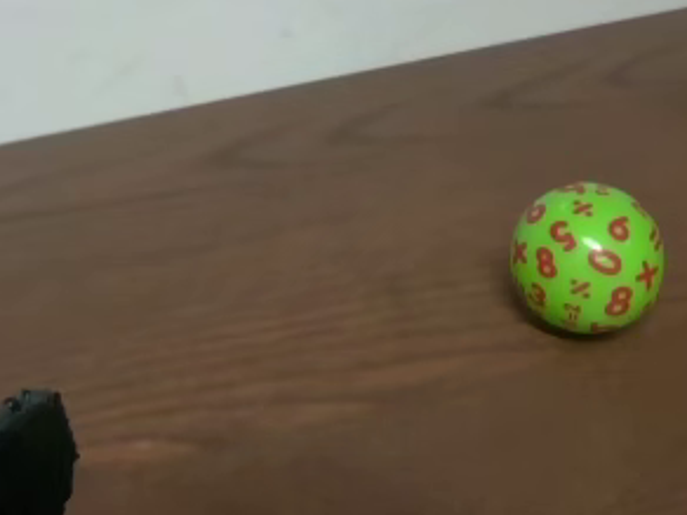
Question: In the real world, how wide is the green numbered ball, in mm?
Answer: 63

